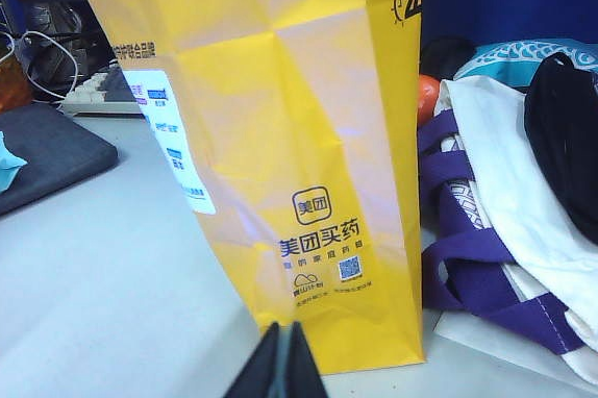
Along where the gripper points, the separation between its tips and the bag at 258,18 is 0.141 m.
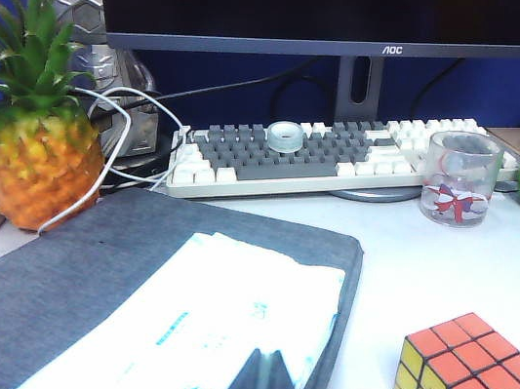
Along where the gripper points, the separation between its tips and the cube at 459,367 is 0.100 m.
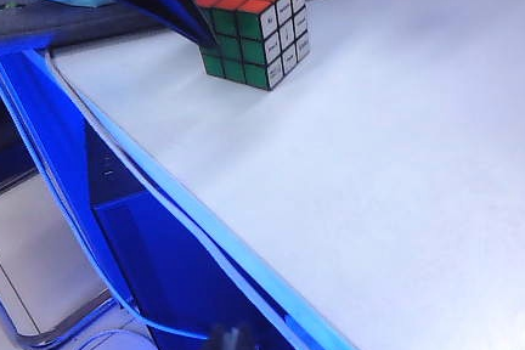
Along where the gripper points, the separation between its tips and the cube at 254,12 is 0.269 m.
